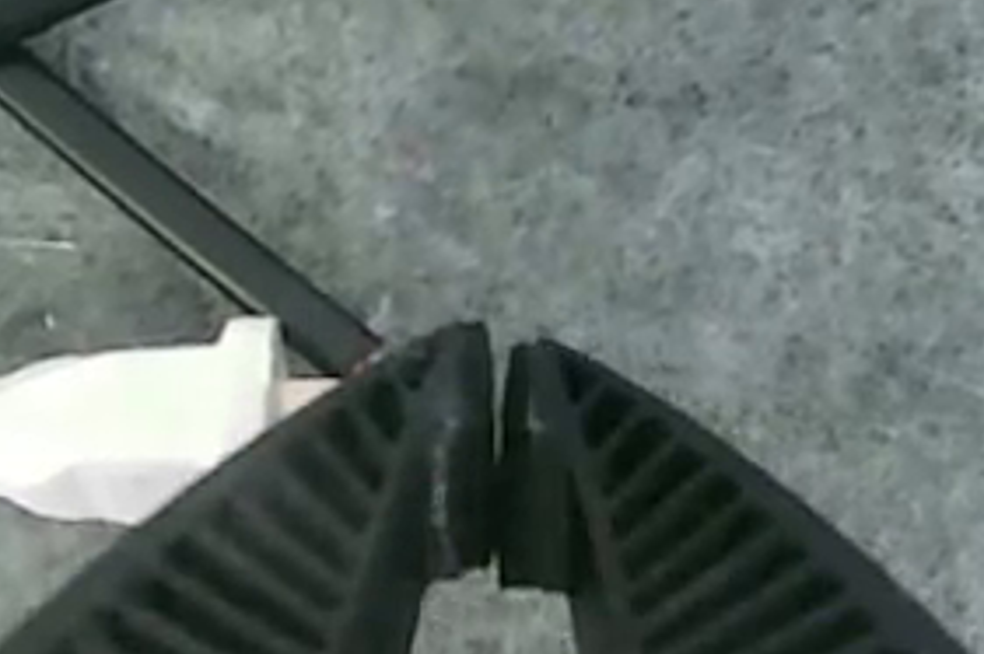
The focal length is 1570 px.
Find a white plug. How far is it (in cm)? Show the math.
Position in the image: (43, 435)
Opposite edges: (41, 361), (69, 519)
Span in pixels = sqrt((69 - 41)^2 + (519 - 361)^2) = 160 px
Actual span: about 1.3 cm
Distance from the camera = focal length * actual span / span in pixels = 1570 * 1.3 / 160 = 12.8 cm
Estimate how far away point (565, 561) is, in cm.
11.3
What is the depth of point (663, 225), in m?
0.145
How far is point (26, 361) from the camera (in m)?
0.141
